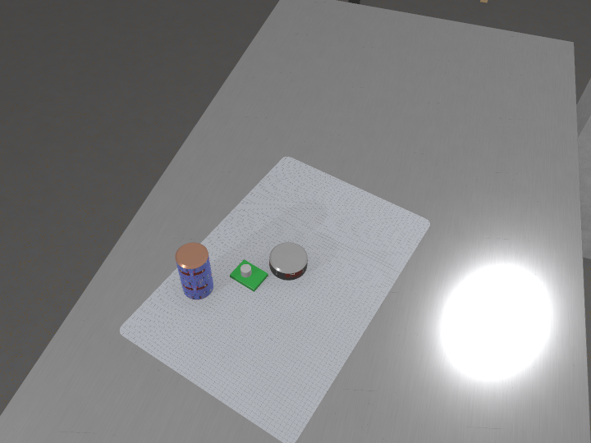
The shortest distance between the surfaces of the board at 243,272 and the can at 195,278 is 0.039 m.
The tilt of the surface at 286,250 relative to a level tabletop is 0 degrees.
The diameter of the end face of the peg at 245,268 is 0.023 m.
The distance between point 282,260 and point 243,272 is 0.090 m.
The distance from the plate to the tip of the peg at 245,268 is 0.018 m.
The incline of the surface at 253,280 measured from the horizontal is 1 degree.
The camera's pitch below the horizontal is 50 degrees.
